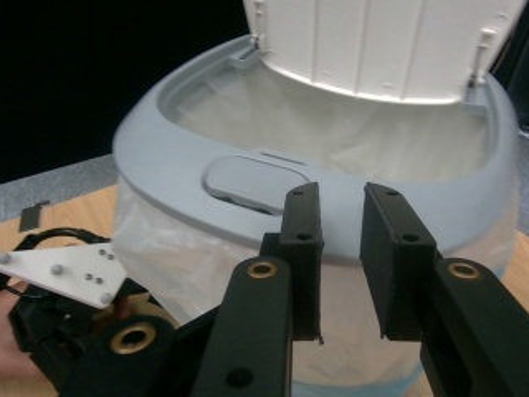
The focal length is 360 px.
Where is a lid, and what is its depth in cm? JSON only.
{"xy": [382, 50], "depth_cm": 23.0}
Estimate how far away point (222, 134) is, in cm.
25.5
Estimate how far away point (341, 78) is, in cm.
25.3
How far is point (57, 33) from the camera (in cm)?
99.6
